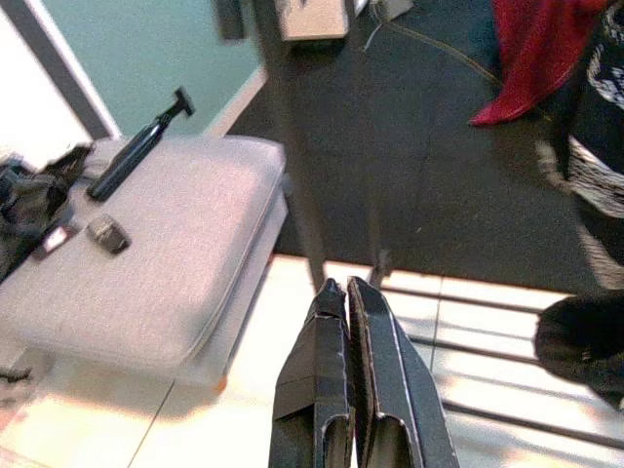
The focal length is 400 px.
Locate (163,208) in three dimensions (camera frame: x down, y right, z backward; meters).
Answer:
(-0.046, -0.283, -0.738)

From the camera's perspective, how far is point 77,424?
830mm

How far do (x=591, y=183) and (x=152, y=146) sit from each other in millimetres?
809

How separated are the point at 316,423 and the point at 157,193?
2.545 feet

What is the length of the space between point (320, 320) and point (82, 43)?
3.659ft

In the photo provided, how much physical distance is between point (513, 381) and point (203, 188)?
2.295 feet

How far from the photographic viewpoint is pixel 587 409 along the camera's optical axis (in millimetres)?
699

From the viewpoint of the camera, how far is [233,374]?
0.863m

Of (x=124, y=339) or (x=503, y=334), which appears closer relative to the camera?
(x=124, y=339)

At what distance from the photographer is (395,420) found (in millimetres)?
65

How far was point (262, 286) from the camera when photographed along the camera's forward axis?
39.55 inches

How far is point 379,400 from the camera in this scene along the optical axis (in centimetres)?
6.7

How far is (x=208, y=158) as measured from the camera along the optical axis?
32.60 inches

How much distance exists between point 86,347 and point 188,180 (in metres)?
0.348

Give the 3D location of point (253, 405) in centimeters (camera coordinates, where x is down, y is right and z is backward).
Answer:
(35.3, -12.6, -81.4)

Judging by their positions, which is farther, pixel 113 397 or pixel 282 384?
pixel 113 397

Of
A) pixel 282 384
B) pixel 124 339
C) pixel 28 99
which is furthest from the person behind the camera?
pixel 28 99

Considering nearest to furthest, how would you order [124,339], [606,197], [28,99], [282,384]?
[282,384], [606,197], [124,339], [28,99]

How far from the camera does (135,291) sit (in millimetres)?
620

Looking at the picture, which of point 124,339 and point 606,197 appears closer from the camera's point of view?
point 606,197

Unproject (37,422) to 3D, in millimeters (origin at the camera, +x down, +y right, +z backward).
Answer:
(403, -590, -843)

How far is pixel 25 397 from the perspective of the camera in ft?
2.885

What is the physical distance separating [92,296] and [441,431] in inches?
26.56
